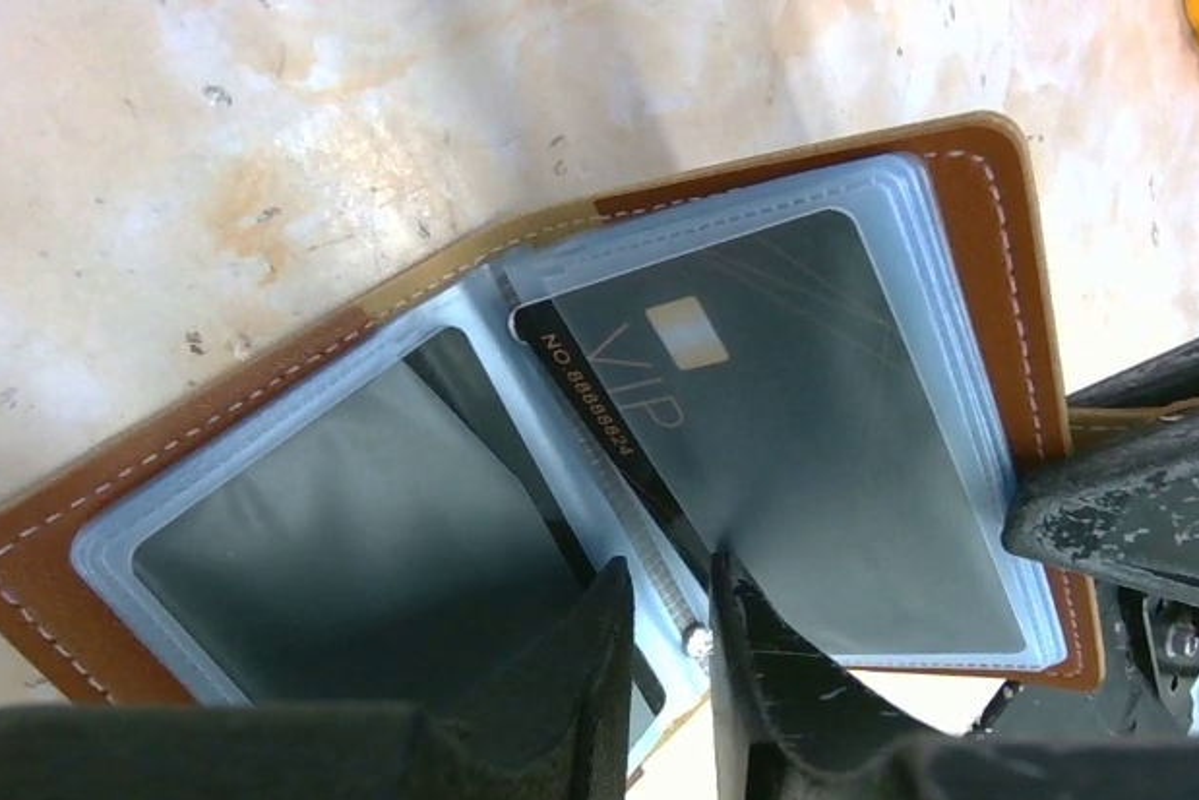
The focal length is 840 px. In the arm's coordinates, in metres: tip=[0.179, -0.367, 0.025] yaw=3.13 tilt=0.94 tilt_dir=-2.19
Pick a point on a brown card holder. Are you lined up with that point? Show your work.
Brown card holder: at (12, 576)
Where the gripper would land, going straight down: (674, 573)
Error right in the picture ~ -0.093 m
Error up in the picture ~ 0.013 m
Picture right, in the arm's axes = (cos(yaw), sin(yaw)) = (cos(3.13), sin(3.13)) = (-1.000, 0.012)
Picture up, in the arm's axes = (-sin(yaw), cos(yaw)) = (-0.012, -1.000)
Move = error right * picture right + error up * picture up = -0.093 * (-1.000, 0.012) + 0.013 * (-0.012, -1.000) = (0.093, -0.014) m
New position = tip + move = (0.179, -0.367) + (0.093, -0.014) = (0.272, -0.381) m
Length of the move = sqrt(0.093**2 + (-0.014)**2) = 0.094 m
Lined up (within 0.02 m)? 0.094 >= 0.02, so no
